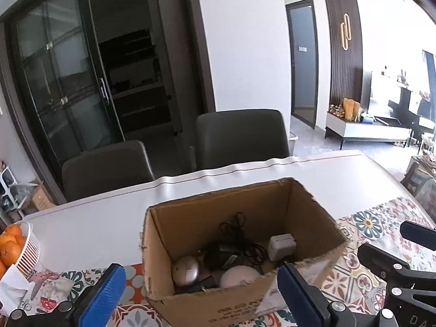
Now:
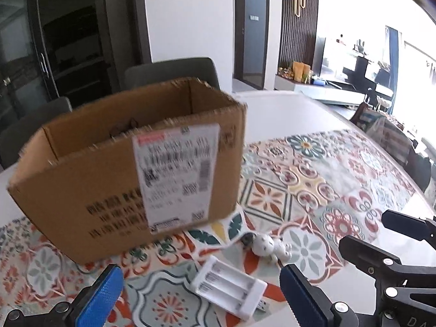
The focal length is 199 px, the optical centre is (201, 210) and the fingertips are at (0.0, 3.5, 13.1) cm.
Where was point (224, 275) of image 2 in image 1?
out of view
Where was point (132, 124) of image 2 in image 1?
[238, 217]
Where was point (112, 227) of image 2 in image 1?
[229, 316]
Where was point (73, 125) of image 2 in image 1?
[183, 212]
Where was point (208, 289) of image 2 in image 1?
out of view
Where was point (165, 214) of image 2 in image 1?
[269, 306]
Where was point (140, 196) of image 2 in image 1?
[260, 301]
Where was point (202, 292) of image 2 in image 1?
out of view
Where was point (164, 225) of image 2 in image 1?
[265, 311]
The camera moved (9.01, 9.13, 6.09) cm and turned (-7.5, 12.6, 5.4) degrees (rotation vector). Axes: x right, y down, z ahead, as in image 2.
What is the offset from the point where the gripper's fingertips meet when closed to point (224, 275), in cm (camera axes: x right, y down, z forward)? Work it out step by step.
Match in image 1: out of view, so can't triangulate
Estimated depth ≈ 21.9 cm
Right of the camera ≈ 2.6 cm
Down from the camera ≈ 7.4 cm
Offset = (right, down, depth) − fingertips = (2.6, 7.4, 21.9) − (0.0, 3.5, 13.1) = (2.6, 3.9, 8.8) cm
Between the fingers? no
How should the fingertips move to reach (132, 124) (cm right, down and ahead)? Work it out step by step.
Match in image 1: (238, 217)
Lens distortion: too large to triangulate
Estimated depth ≈ 26.1 cm
Right of the camera ≈ -10.2 cm
Down from the camera ≈ -12.7 cm
Offset = (right, down, depth) − fingertips = (-10.2, -12.7, 26.1) − (0.0, 3.5, 13.1) = (-10.2, -16.2, 13.0) cm
Between the fingers? no
